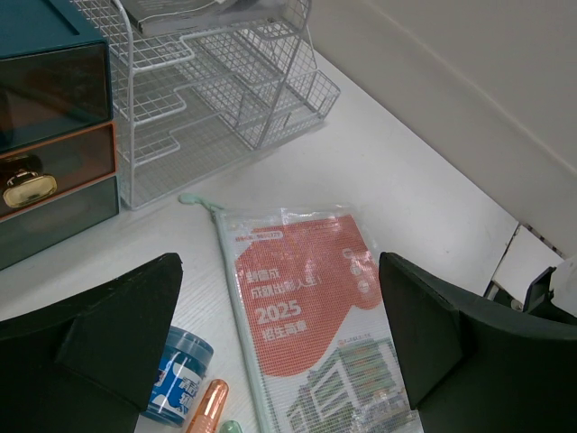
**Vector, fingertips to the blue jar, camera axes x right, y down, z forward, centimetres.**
(-8.9, 10.6, 17.0)

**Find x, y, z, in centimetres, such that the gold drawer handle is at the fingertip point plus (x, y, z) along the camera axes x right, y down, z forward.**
(-20.8, -4.4, 13.6)

